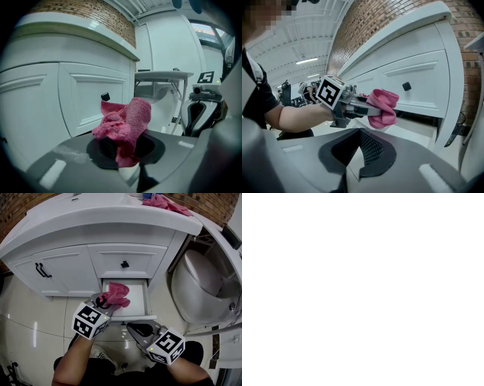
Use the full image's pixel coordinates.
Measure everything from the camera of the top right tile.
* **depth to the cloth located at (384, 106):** 6 inches
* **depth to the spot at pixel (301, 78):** 161 inches
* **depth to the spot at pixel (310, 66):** 154 inches
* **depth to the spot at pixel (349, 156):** 3 inches
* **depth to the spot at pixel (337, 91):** 6 inches
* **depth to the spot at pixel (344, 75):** 28 inches
